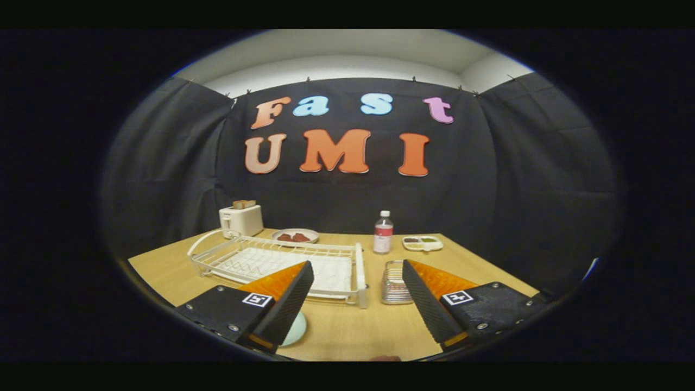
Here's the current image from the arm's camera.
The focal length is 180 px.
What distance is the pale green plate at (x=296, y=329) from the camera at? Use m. 0.252 metres
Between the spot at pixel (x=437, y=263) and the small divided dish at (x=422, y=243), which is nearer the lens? the spot at pixel (x=437, y=263)
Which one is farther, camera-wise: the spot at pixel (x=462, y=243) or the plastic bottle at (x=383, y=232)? the spot at pixel (x=462, y=243)
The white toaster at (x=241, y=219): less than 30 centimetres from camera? nope
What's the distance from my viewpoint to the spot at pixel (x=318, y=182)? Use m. 0.836 metres
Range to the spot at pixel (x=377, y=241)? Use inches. 22.6 inches
